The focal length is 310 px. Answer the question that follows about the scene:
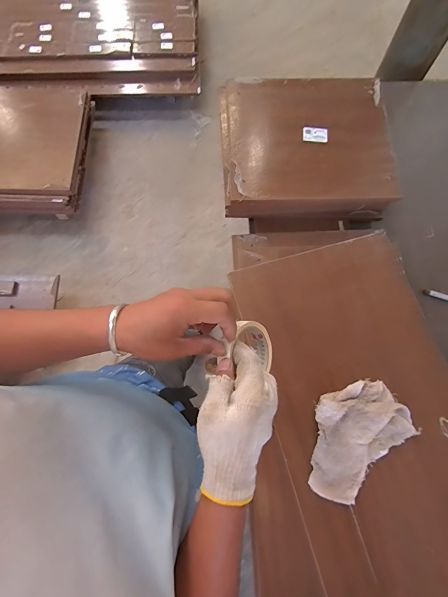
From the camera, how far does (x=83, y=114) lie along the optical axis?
4.592 feet

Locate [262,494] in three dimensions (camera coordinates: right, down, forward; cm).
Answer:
(7.5, 38.2, 60.4)

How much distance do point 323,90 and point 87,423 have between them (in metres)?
0.928

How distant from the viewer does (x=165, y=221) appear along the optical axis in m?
1.536

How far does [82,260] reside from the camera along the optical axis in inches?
57.16

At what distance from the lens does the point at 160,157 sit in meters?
1.653

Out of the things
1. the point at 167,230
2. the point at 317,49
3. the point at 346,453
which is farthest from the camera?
the point at 317,49

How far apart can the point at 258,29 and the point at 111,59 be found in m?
0.953

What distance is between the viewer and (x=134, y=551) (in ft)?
0.825

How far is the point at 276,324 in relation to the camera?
698mm

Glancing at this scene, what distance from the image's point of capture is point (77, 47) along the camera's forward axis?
1563 mm

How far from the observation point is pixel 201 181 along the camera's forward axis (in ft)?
5.245

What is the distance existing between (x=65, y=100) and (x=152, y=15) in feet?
2.425

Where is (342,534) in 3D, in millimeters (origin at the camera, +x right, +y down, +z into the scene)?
(220, 440, 576)

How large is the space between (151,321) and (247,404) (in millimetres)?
129

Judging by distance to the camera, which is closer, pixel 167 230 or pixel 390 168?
pixel 390 168

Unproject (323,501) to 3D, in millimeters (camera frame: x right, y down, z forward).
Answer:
(189, 386, 588)

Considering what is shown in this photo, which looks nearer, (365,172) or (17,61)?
(365,172)

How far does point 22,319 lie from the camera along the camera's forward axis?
0.347 metres

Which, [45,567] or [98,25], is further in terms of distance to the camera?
[98,25]

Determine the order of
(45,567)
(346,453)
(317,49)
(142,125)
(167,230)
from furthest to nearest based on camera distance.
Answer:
(317,49) → (142,125) → (167,230) → (346,453) → (45,567)

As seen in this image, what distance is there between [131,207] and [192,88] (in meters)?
0.694

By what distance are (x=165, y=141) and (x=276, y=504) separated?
169.5 centimetres
